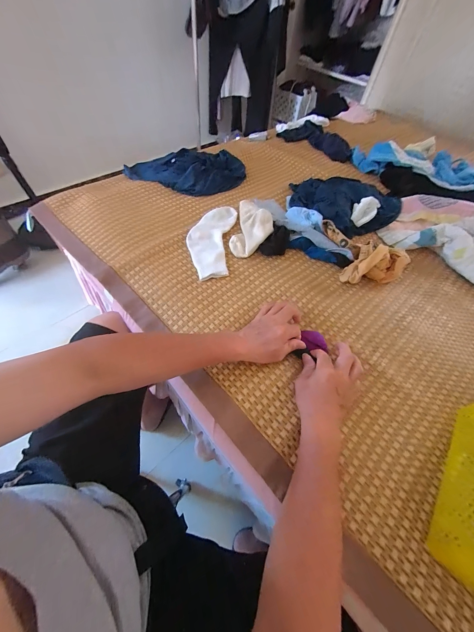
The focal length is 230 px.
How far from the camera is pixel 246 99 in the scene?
1.788 meters

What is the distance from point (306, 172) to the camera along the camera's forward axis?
848 mm

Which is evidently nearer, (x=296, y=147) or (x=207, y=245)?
(x=207, y=245)

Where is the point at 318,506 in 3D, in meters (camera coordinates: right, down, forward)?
(0.112, 0.262, 0.320)

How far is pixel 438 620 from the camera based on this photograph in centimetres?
28.8

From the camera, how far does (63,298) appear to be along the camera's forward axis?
1.244m

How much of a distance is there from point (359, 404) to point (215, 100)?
2.334 m

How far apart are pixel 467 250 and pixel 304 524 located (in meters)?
0.731

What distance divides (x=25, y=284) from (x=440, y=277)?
5.611ft

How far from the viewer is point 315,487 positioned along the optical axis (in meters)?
0.338

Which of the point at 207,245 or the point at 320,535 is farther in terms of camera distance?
the point at 207,245

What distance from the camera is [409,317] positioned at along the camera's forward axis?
539 millimetres

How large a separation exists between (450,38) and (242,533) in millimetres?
2742

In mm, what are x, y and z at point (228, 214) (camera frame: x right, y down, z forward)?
(-23, -294, 674)

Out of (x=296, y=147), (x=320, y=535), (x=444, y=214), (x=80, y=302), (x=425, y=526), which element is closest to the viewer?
(x=320, y=535)

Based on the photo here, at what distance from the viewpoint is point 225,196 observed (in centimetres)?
74.8

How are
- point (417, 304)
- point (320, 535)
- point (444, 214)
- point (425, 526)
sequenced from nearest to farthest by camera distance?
1. point (320, 535)
2. point (425, 526)
3. point (417, 304)
4. point (444, 214)

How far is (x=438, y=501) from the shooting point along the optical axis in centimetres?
35.3

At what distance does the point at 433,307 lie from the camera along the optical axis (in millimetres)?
564

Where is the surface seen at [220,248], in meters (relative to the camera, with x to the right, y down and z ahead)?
(-0.044, -0.177, 0.607)

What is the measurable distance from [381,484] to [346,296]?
37.0cm

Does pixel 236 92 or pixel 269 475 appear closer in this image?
pixel 269 475

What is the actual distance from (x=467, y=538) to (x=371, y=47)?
2.654 metres
